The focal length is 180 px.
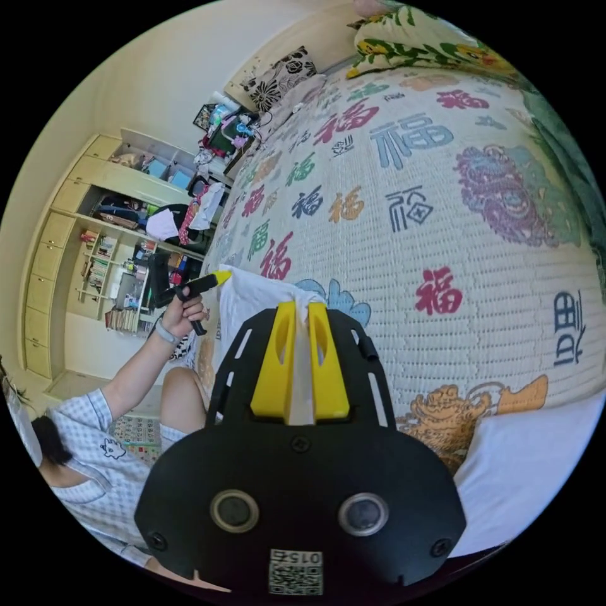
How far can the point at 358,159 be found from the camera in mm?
273

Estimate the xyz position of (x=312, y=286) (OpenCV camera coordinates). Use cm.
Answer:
(1.4, -3.4, 29.0)

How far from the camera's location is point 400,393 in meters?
0.165

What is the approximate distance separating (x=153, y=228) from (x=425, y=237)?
2.299m

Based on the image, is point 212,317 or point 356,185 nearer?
point 356,185

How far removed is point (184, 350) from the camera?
709mm

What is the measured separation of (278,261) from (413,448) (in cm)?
37.9

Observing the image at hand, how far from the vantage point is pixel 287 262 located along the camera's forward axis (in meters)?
0.351

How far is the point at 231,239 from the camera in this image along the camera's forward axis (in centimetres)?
67.0

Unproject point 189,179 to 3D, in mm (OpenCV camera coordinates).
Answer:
(-1907, -2118, 2119)

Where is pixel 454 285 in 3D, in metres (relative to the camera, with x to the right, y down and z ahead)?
(0.159, -0.024, 0.147)

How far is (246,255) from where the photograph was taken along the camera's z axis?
51.6 centimetres

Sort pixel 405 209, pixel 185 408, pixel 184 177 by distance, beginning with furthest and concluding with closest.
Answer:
1. pixel 184 177
2. pixel 185 408
3. pixel 405 209

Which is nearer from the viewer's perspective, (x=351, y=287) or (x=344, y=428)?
(x=344, y=428)

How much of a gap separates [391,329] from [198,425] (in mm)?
756

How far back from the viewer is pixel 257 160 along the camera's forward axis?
0.831 metres

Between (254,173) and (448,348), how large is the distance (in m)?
1.067

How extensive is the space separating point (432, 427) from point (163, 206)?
2553 millimetres

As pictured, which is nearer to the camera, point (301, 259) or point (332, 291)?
point (332, 291)

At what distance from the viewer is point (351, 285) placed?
23.9 centimetres

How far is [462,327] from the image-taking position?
0.135 m

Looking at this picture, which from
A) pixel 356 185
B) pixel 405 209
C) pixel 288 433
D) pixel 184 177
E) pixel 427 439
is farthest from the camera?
pixel 184 177

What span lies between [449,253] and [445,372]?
0.128 meters
